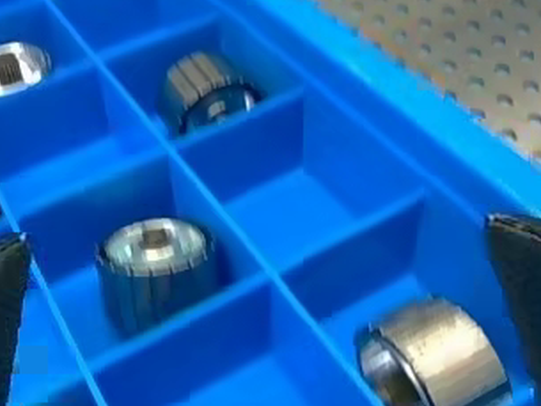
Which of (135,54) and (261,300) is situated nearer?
(261,300)

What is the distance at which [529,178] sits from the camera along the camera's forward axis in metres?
0.168

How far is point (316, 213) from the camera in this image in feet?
0.761

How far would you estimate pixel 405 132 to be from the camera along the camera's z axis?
0.617 ft

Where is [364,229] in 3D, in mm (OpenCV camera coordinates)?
(24, 7, 184)

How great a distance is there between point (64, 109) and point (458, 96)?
0.496ft

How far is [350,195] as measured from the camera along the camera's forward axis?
0.742 feet

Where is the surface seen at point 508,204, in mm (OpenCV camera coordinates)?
(54, 0, 166)

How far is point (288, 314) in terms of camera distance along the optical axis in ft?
0.572

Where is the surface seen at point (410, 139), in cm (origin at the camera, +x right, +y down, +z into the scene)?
(3.6, -1.7, 18.8)

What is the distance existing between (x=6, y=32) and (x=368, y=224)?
0.160 metres

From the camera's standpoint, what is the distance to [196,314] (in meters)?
0.168

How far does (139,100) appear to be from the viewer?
0.831 ft

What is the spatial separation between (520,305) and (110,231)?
135 mm

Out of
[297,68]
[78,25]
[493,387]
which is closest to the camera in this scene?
[493,387]

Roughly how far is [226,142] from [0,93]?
3.56 inches

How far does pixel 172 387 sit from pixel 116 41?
0.540ft

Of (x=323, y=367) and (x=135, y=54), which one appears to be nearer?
(x=323, y=367)

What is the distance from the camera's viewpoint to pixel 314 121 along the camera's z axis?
0.225 meters

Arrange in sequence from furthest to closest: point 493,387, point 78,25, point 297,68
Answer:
point 78,25, point 297,68, point 493,387

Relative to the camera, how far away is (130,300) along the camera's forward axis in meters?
0.185

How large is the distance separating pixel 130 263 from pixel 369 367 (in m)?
0.066

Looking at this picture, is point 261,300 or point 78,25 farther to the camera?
point 78,25
